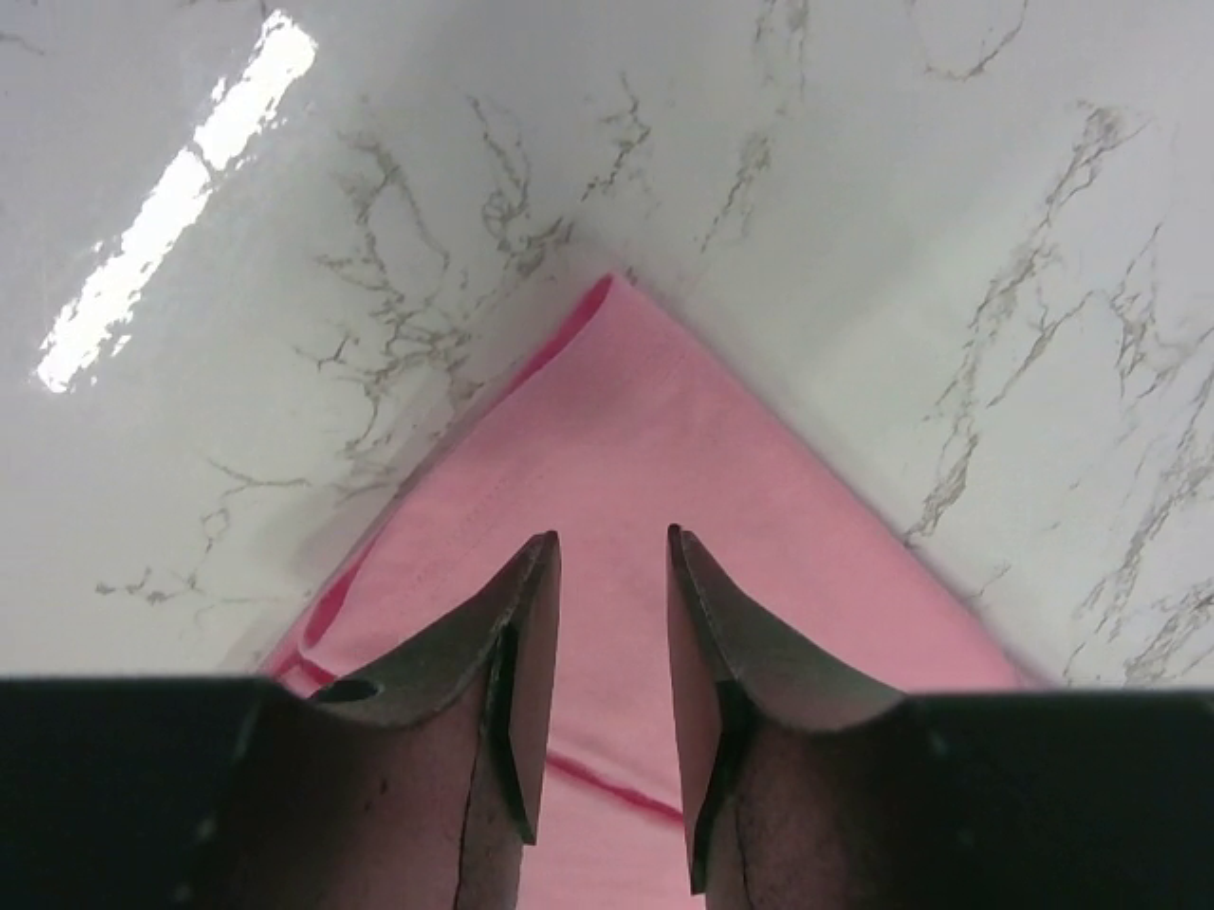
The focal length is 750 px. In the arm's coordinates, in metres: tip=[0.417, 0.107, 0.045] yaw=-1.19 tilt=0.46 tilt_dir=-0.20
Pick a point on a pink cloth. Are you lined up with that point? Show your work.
Pink cloth: pixel (626, 436)
Where the gripper would land: (573, 471)
Error right in the image ~ 0.013 m
Error up in the image ~ 0.008 m
Image right, in the arm's axes = (cos(yaw), sin(yaw)) = (cos(-1.19), sin(-1.19)) = (0.372, -0.928)
Image up, in the arm's axes = (-sin(yaw), cos(yaw)) = (0.928, 0.372)
Move = error right * image right + error up * image up = 0.013 * (0.372, -0.928) + 0.008 * (0.928, 0.372) = (0.012, -0.009) m
Goal = tip + move = (0.417, 0.107) + (0.012, -0.009) = (0.429, 0.098) m
Distance to move = sqrt(0.012**2 + (-0.009)**2) = 0.015 m
Lined up (within 0.02 m)? 0.015 < 0.02, so yes
